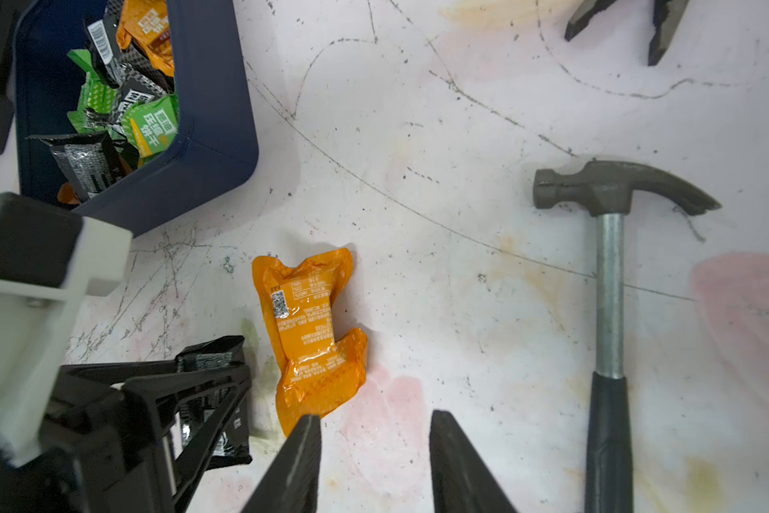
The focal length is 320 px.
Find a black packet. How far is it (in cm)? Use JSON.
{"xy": [86, 156], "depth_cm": 22.6}
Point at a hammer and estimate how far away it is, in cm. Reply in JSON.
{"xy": [601, 186], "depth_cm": 13.9}
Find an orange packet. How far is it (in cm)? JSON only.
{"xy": [324, 366], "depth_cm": 17.6}
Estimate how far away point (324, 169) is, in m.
0.213
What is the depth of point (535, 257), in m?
0.161
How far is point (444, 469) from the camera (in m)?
0.075
